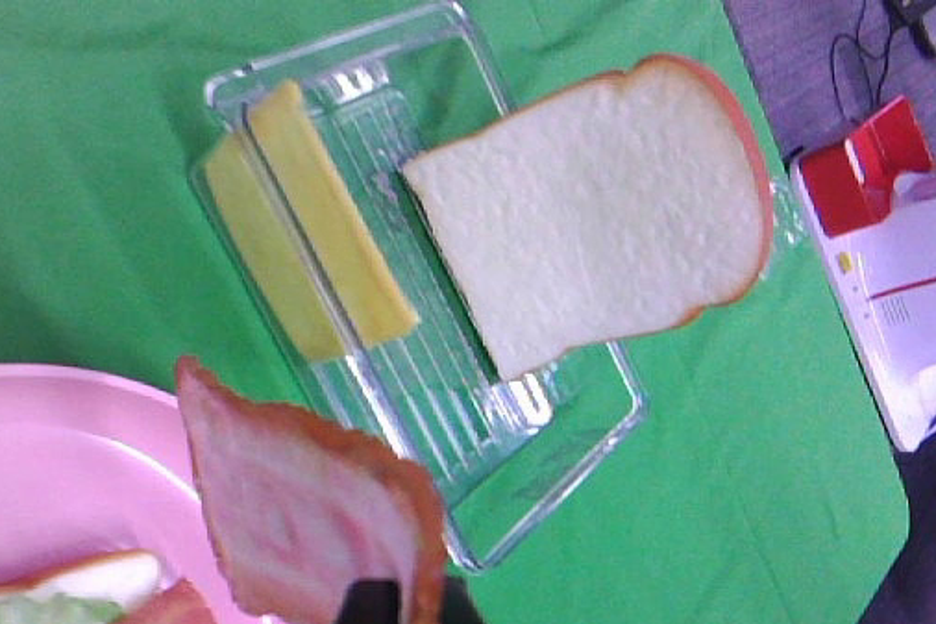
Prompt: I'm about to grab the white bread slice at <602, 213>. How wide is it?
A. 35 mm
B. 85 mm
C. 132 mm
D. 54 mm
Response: C

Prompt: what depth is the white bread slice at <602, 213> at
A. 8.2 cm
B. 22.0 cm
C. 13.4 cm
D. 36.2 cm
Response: D

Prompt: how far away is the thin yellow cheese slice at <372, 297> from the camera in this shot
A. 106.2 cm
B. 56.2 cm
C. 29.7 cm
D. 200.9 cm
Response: C

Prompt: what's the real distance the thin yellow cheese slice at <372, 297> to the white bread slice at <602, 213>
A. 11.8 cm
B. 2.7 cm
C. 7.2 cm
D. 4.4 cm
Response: A

